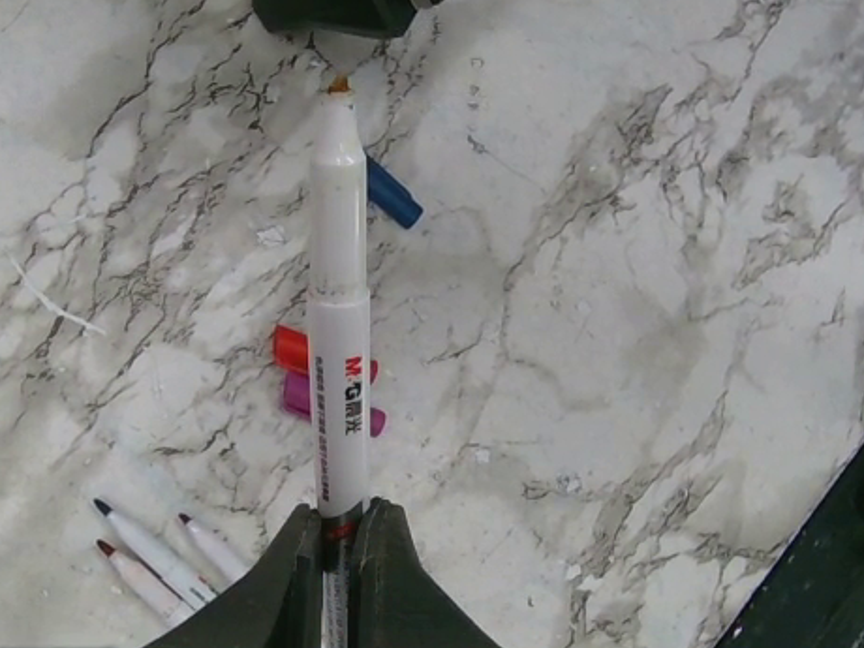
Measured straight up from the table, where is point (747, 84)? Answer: ~0.0 centimetres
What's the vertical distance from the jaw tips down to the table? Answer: ~13.5 centimetres
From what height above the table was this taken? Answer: ~27.9 centimetres
